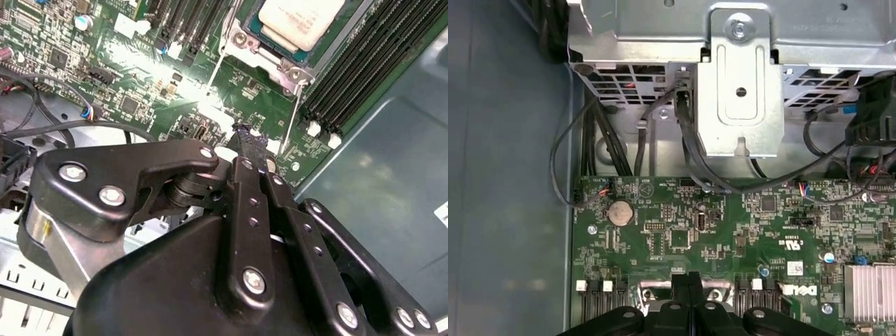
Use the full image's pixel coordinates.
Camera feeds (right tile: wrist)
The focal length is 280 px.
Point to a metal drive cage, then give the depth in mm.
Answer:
[739, 78], 154 mm

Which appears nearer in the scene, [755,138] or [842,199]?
[755,138]

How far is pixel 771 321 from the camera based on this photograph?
9.8 centimetres

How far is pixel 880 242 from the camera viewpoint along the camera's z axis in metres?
0.231

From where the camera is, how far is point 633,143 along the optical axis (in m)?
0.251

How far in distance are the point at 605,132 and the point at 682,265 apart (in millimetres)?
130

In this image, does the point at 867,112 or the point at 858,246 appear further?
the point at 858,246

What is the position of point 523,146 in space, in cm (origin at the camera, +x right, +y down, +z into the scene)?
(-8.3, -1.4, 15.6)

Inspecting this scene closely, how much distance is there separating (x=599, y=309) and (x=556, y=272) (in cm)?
4.8

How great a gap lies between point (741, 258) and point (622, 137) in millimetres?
147

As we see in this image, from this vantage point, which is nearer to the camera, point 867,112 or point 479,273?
point 479,273

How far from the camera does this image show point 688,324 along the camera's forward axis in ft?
0.320

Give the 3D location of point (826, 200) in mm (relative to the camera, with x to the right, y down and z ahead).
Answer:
(132, 24, 233)

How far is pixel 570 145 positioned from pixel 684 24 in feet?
0.421

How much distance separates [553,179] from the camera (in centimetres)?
19.2

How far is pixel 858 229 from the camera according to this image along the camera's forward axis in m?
0.232

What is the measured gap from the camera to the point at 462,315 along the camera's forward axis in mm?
110

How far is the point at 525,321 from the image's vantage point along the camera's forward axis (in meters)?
0.159
